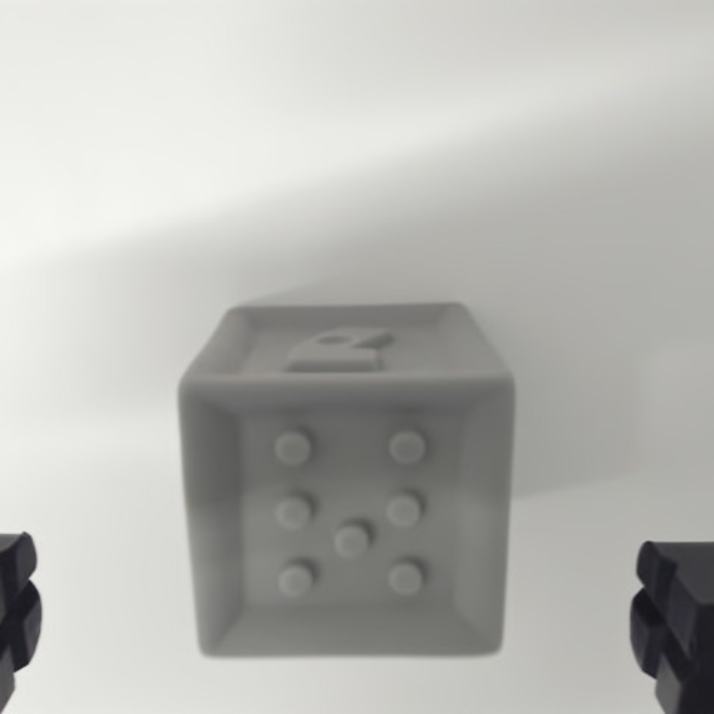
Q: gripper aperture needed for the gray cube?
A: 0.054 m
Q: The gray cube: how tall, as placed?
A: 0.053 m
